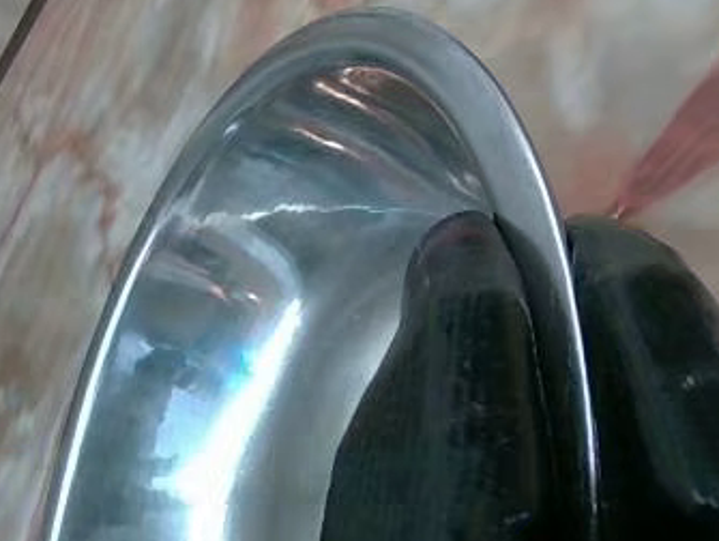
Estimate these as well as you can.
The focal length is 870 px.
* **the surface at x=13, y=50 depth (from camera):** 114.3 centimeters
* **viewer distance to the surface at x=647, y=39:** 14.5 centimeters
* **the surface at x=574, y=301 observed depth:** 7.8 centimeters
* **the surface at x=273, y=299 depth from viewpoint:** 18.7 centimeters
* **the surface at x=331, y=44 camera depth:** 15.6 centimeters
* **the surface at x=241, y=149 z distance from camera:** 18.0 centimeters
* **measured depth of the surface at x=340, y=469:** 6.8 centimeters
